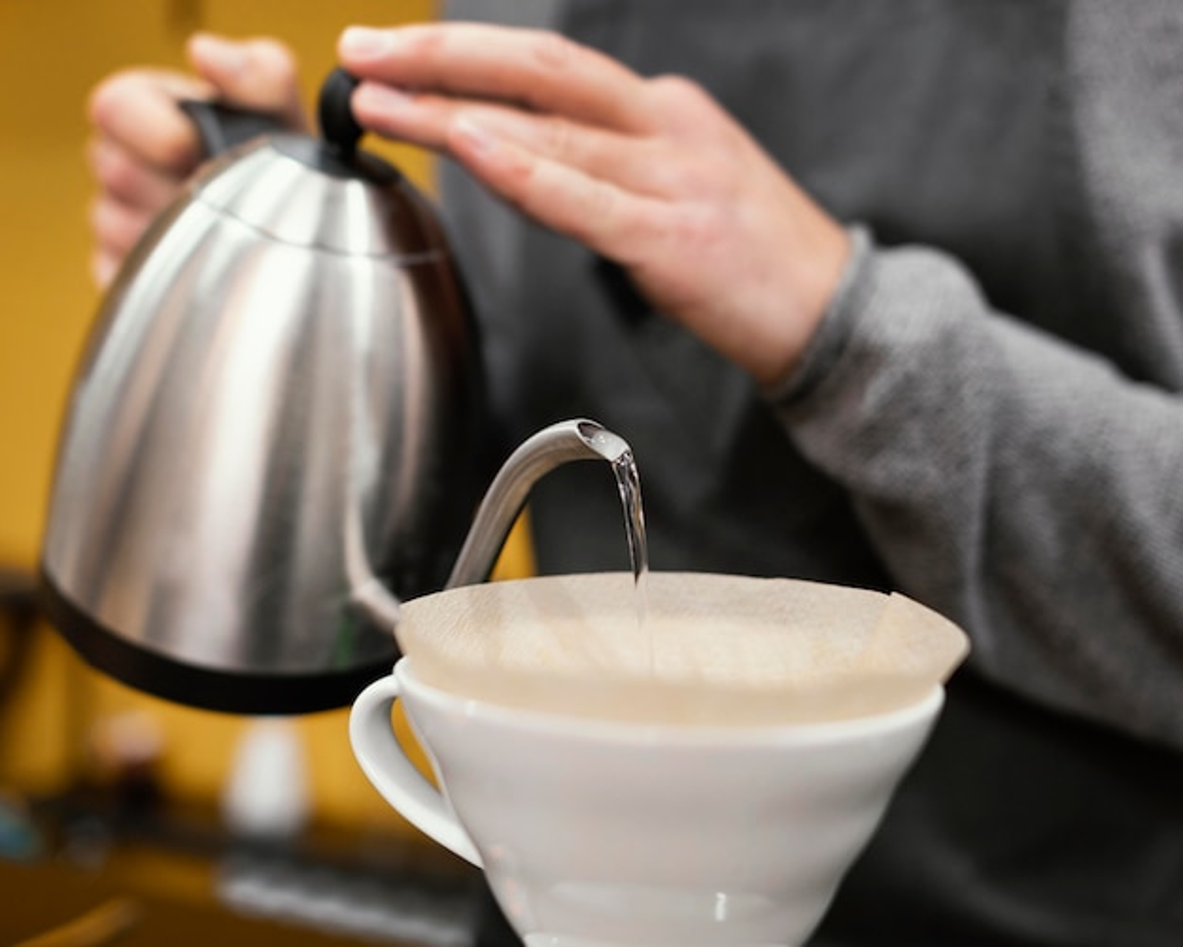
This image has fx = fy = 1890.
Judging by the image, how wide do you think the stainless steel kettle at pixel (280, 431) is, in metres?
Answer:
0.186 metres
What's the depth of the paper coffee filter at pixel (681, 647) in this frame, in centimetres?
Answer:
44.8 centimetres
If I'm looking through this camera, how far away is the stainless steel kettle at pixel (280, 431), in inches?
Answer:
24.5 inches
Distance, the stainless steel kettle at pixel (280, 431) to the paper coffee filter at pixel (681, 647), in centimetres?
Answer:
22.0 centimetres
